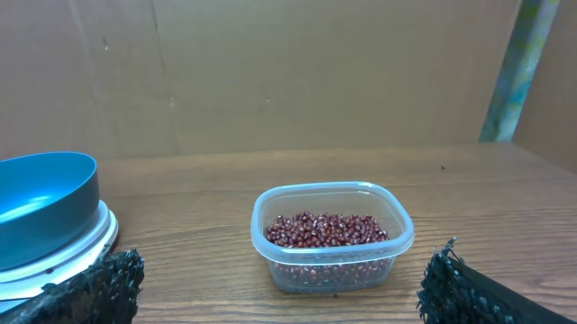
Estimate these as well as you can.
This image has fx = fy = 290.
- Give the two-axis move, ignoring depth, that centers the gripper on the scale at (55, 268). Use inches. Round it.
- left 10 inches and down 6 inches
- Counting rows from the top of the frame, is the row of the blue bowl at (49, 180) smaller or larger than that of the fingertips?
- smaller
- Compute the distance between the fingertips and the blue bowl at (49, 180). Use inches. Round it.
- 17 inches
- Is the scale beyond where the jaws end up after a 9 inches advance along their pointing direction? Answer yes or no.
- no
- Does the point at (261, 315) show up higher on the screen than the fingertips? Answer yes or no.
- no
